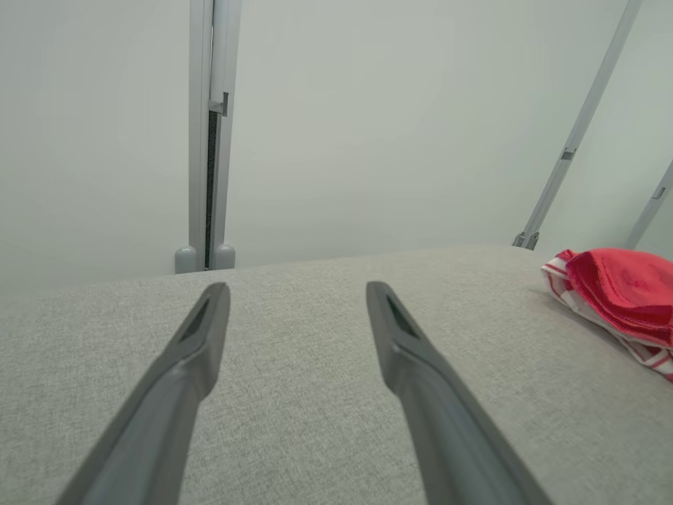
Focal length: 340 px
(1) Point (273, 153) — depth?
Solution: Along the camera's viewing axis, point (273, 153) is 0.610 meters out.
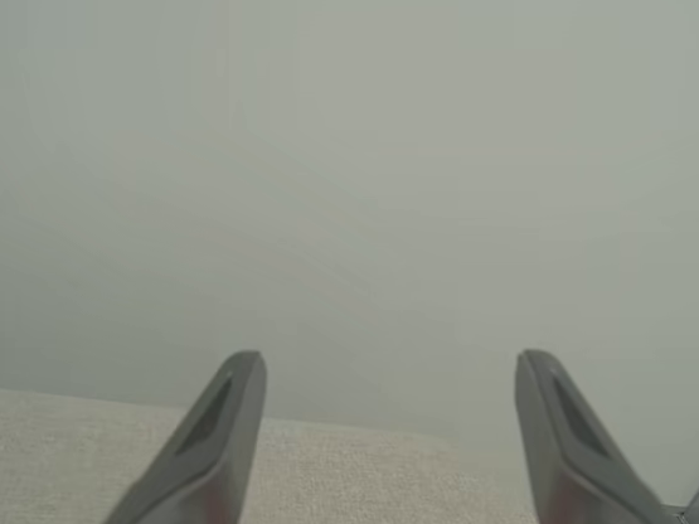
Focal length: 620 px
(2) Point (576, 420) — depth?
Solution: Along the camera's viewing axis, point (576, 420) is 0.085 meters out.
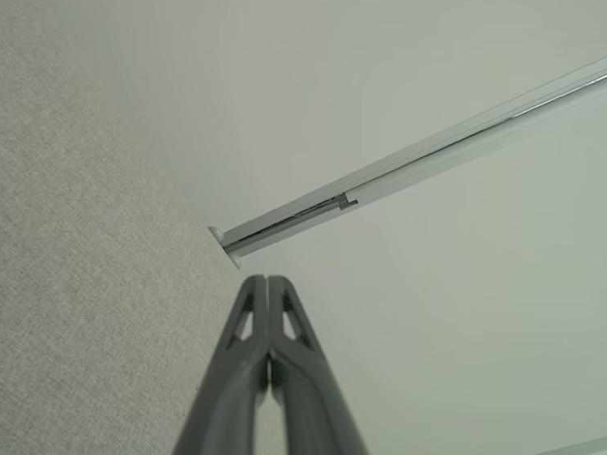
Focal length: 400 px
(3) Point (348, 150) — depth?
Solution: Along the camera's viewing axis, point (348, 150) is 0.707 meters out.
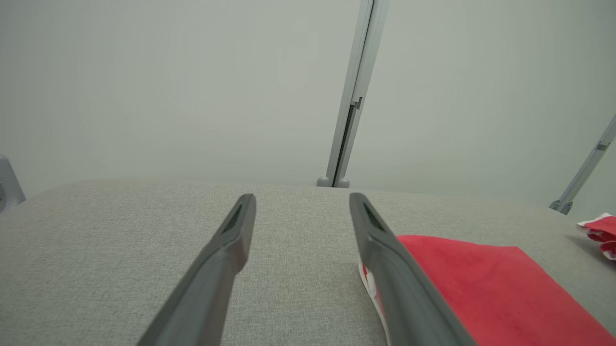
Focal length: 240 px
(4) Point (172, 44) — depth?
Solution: Along the camera's viewing axis, point (172, 44) is 0.552 meters out.
